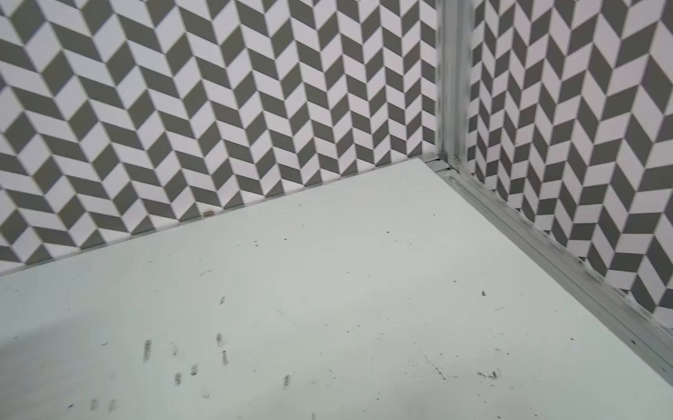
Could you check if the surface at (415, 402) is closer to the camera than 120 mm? No
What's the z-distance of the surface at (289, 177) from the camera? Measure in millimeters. Approx. 485 mm
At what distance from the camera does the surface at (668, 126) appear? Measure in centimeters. Approx. 24.6 cm
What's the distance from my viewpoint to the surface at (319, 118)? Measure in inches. Approx. 18.3 in
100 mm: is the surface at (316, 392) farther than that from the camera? Yes
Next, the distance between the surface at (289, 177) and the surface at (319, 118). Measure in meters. Approx. 0.080 m
